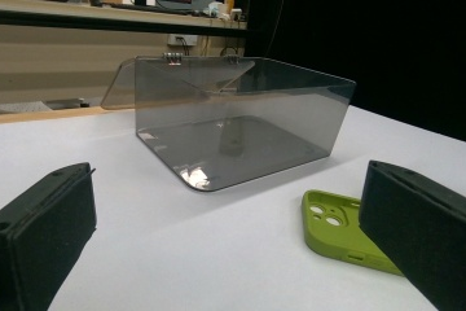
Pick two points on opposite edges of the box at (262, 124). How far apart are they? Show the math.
Real size ≈ 25.2 cm
Opposite edges: (137, 120), (340, 128)
Apparent size = √((340 - 137)² + (128 - 120)²) = 203 px
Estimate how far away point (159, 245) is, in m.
0.21
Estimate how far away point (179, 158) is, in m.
0.28
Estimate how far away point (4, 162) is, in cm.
28.1
